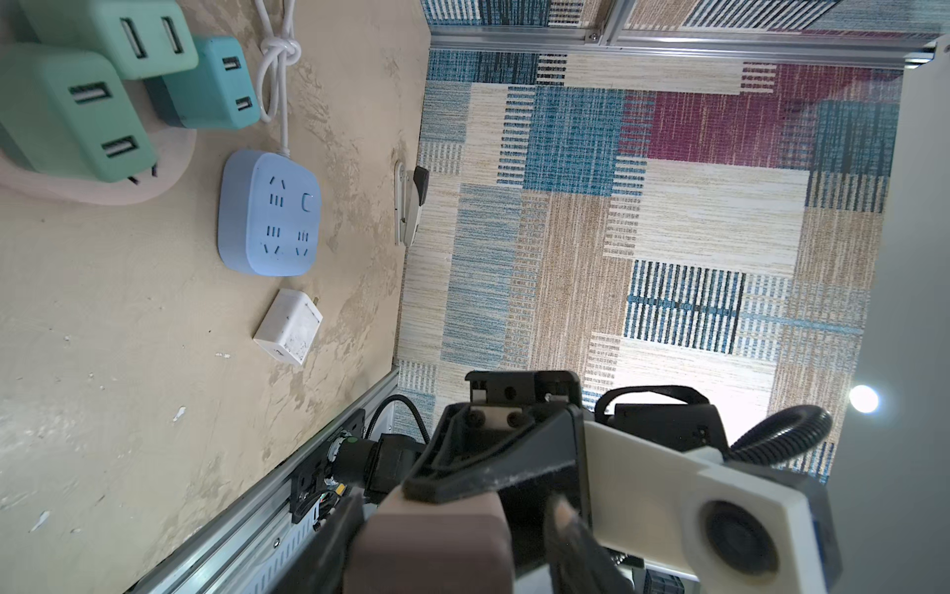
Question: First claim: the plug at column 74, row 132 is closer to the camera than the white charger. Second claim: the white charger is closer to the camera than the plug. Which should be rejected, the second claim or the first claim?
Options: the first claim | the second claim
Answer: the second claim

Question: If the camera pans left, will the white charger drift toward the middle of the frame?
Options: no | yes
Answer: yes

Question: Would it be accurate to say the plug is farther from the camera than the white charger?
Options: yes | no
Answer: no

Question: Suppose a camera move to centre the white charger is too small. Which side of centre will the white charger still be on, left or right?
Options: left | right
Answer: left

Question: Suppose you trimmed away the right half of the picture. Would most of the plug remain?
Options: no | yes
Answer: yes

